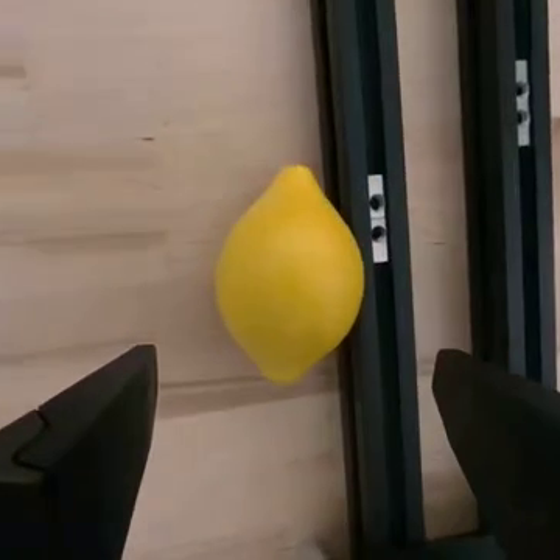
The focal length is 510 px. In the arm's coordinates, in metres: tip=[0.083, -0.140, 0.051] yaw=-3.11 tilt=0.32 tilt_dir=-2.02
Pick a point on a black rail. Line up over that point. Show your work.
Black rail: pixel (361, 232)
Going straight down, the gripper lands at: (260, 339)
Gap right in the picture ≈ 0.035 m
Gap up in the picture ≈ 0.032 m
Picture right, in the arm's axes = (cos(yaw), sin(yaw)) = (cos(-3.11), sin(-3.11)) = (-1.000, -0.032)
Picture up, in the arm's axes = (-sin(yaw), cos(yaw)) = (0.032, -1.000)
Move = gap right × picture right + gap up × picture up = 0.035 × (-1.000, -0.032) + 0.032 × (0.032, -1.000) = (-0.034, -0.033) m
Target = tip + move = (0.083, -0.140) + (-0.034, -0.033) = (0.049, -0.173) m
Length of the move = √((-0.034)² + (-0.033)²) = 0.047 m
Lined up before the move (within 0.02 m)? 0.047 ≥ 0.02, so no
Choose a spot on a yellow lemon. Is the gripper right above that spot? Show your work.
Yellow lemon: pixel (290, 276)
Going straight down, the gripper lands at: (260, 339)
Gap right in the picture ≈ 0.008 m
Gap up in the picture ≈ 0.019 m
Picture right, in the arm's axes = (cos(yaw), sin(yaw)) = (cos(-3.11), sin(-3.11)) = (-1.000, -0.032)
Picture up, in the arm's axes = (-sin(yaw), cos(yaw)) = (0.032, -1.000)
Move = gap right × picture right + gap up × picture up = 0.008 × (-1.000, -0.032) + 0.019 × (0.032, -1.000) = (-0.007, -0.019) m
Target = tip + move = (0.083, -0.140) + (-0.007, -0.019) = (0.076, -0.159) m
Length of the move = √((-0.007)² + (-0.019)²) = 0.02025 m
Lined up (within 0.02 m)? 0.02025 ≥ 0.02, so no
